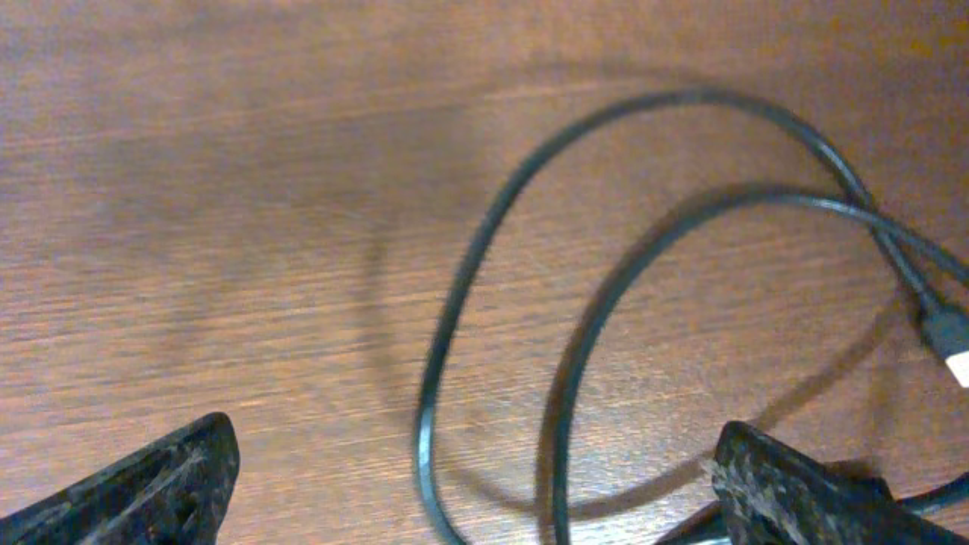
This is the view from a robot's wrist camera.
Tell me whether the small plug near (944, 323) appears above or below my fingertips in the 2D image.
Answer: Above
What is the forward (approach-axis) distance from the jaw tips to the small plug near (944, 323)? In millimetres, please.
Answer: 100 mm
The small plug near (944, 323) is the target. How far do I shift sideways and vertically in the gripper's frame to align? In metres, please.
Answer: Right: 0.187 m, down: 0.030 m
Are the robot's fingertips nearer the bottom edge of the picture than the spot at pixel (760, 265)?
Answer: Yes
